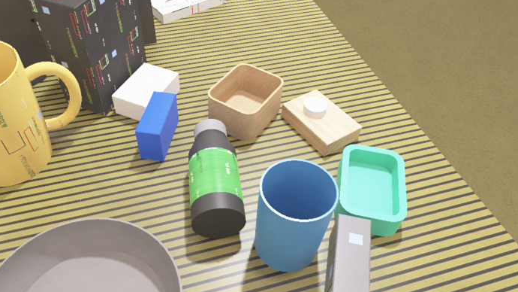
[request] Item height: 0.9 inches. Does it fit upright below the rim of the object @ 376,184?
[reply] nope
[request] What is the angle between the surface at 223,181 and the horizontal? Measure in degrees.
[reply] about 15 deg
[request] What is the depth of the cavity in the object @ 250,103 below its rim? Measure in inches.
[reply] about 1.3 inches
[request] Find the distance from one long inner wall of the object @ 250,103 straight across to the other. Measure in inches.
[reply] about 2.0 inches
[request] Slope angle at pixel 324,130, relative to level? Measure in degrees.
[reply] about 0 deg
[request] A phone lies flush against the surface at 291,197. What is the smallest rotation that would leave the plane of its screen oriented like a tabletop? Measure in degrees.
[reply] about 89 deg
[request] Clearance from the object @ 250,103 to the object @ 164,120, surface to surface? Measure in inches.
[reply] about 1.2 inches
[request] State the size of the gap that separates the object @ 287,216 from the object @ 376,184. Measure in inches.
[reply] about 0.9 inches
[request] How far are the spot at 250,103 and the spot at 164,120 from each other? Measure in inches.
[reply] about 4.3 inches
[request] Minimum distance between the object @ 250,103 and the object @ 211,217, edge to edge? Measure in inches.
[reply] about 0.6 inches
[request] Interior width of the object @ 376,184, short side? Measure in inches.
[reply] about 1.6 inches
